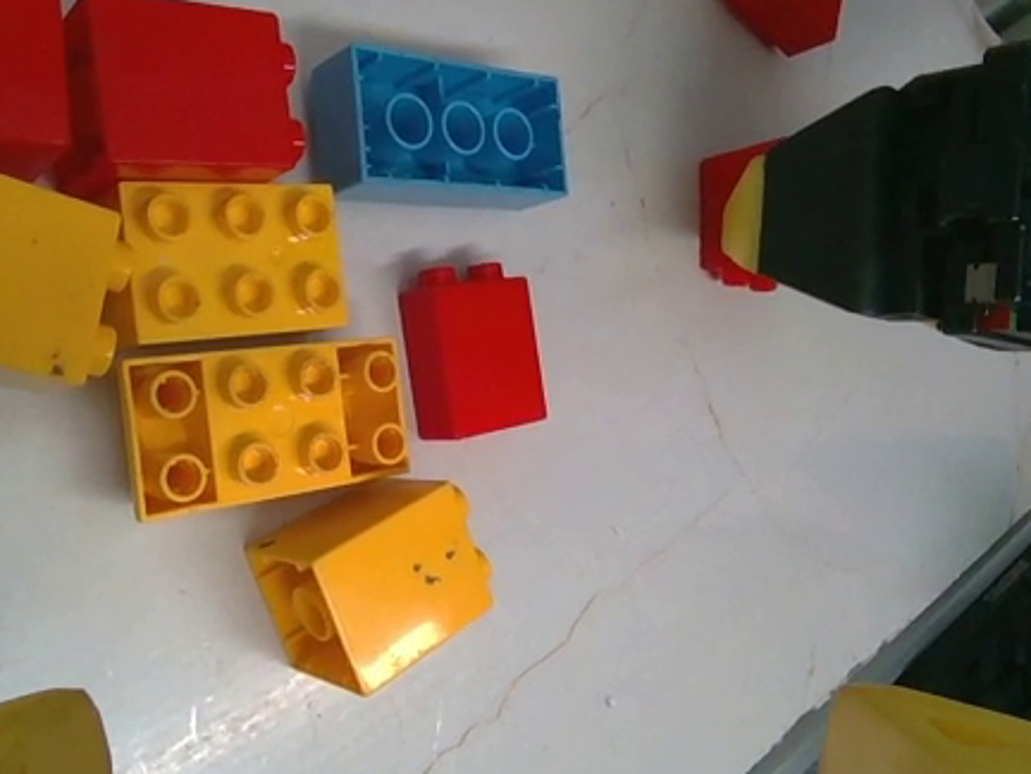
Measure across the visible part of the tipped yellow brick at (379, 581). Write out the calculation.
Physical size: about 5.0 cm
Opposite edges: (280, 636), (468, 532)
Apparent size = sqrt((468 - 280)^2 + (636 - 532)^2) = 215 px
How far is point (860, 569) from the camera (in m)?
0.36
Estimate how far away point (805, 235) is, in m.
0.26
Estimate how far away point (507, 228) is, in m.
0.26
